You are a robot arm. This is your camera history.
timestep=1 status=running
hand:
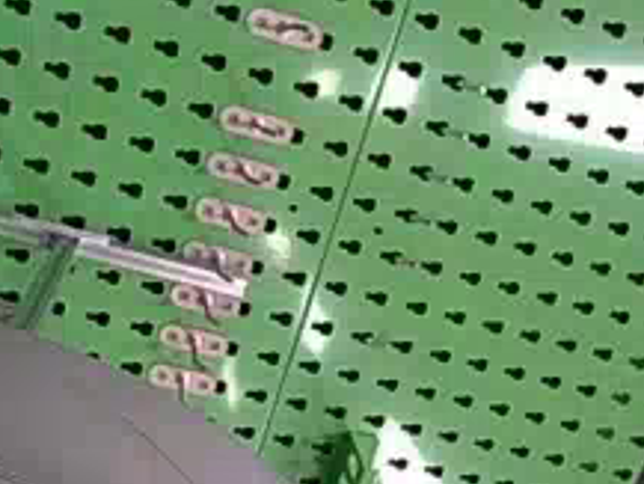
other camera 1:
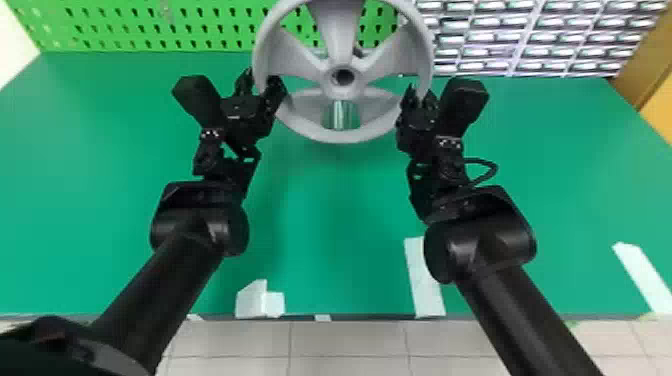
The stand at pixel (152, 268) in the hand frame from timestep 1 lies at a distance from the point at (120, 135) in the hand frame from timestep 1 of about 6 inches.
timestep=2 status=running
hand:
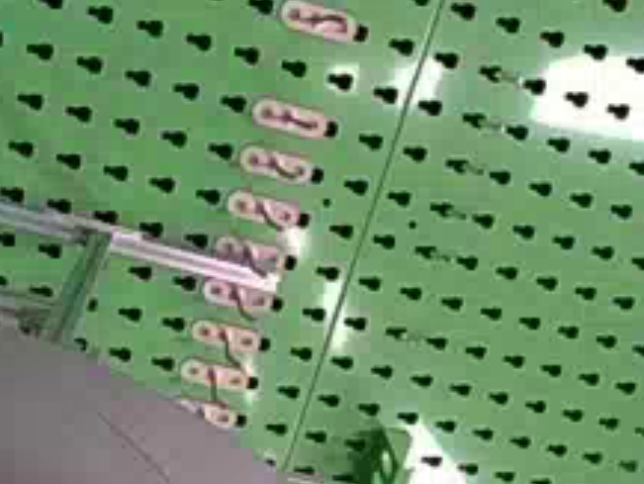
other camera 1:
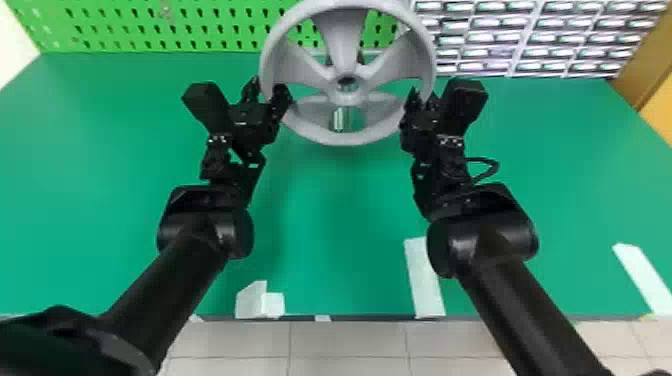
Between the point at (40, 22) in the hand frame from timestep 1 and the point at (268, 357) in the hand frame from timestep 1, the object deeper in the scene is the point at (268, 357) in the hand frame from timestep 1.
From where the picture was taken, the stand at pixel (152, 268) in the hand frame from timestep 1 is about 26 inches away.
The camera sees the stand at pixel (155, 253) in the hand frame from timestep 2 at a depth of 26 inches.
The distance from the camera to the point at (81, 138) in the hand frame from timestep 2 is 24 inches.
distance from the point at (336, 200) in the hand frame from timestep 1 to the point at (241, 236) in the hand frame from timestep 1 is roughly 4 inches
